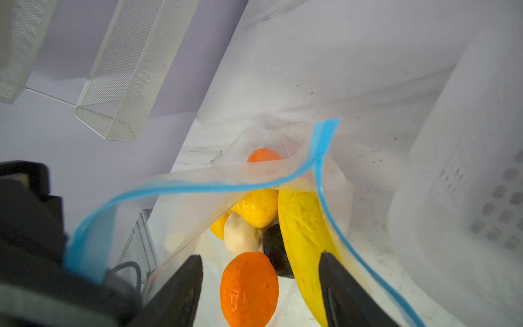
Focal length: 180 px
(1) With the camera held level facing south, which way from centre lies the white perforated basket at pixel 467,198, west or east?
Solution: west
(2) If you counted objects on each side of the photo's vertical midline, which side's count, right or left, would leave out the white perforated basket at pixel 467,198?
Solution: left
